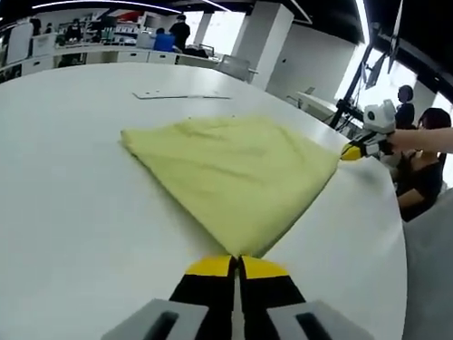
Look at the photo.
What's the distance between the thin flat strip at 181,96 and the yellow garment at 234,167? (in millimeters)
Just about 293 millimeters.
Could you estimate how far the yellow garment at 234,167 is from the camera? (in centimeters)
It's roughly 22.0 centimeters from the lens.
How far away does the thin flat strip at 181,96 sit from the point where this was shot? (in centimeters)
I'd estimate 42.5 centimeters.
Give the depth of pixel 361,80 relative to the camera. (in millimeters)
756 millimeters or so.
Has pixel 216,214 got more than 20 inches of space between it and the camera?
No.
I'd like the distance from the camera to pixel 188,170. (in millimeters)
Pixel 188,170 sits about 193 millimeters away.
